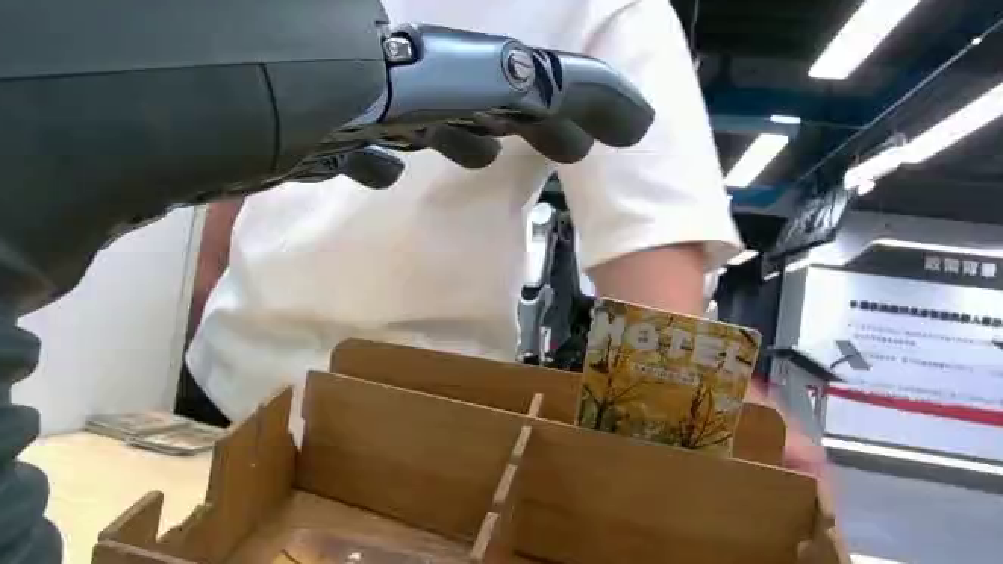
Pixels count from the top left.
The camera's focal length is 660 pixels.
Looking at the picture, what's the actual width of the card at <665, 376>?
0.054 m.
